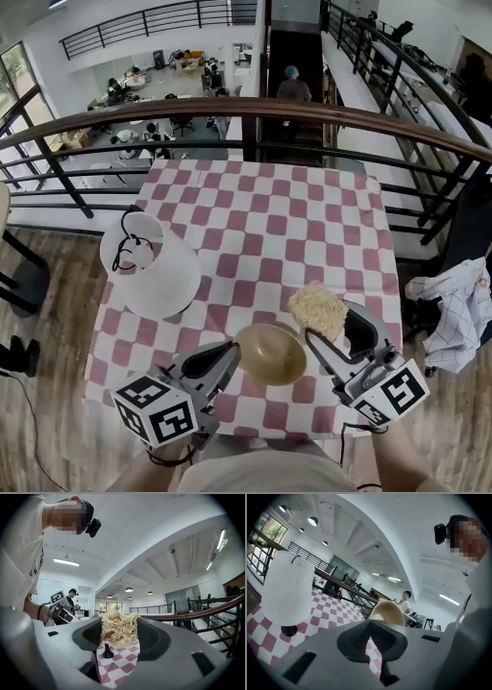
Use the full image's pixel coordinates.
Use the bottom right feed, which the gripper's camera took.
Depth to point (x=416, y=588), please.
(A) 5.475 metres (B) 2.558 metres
B
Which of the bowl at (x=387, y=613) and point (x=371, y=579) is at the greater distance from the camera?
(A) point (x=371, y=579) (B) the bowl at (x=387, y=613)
A
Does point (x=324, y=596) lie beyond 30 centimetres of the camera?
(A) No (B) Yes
B
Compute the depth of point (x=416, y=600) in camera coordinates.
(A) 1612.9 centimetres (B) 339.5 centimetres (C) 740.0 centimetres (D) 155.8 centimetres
B
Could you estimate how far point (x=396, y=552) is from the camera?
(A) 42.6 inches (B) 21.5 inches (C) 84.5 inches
A
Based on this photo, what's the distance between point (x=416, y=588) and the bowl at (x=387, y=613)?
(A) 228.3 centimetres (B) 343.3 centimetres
B
